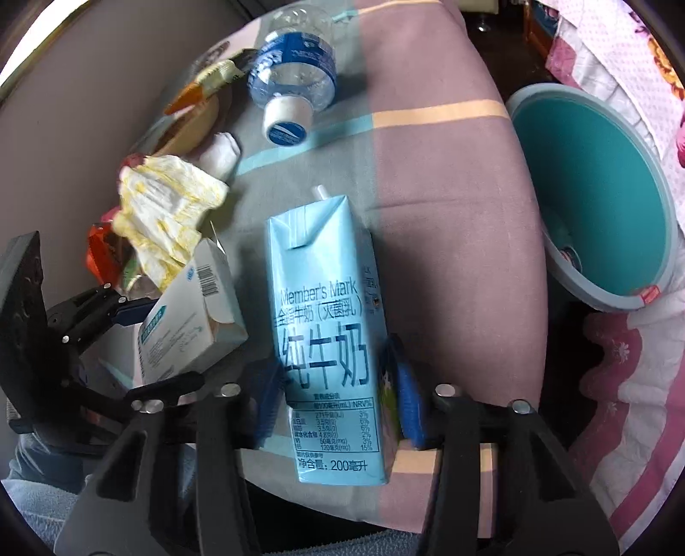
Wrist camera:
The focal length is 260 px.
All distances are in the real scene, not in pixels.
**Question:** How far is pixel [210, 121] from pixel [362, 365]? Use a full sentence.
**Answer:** The direct distance between pixel [210, 121] and pixel [362, 365] works out to 25.8 cm.

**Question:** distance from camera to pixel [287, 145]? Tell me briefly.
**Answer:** Looking through the camera, pixel [287, 145] is about 15.5 cm away.

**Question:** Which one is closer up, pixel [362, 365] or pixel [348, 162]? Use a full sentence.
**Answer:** In the depth comparison of pixel [362, 365] and pixel [348, 162], the closer one is pixel [362, 365].

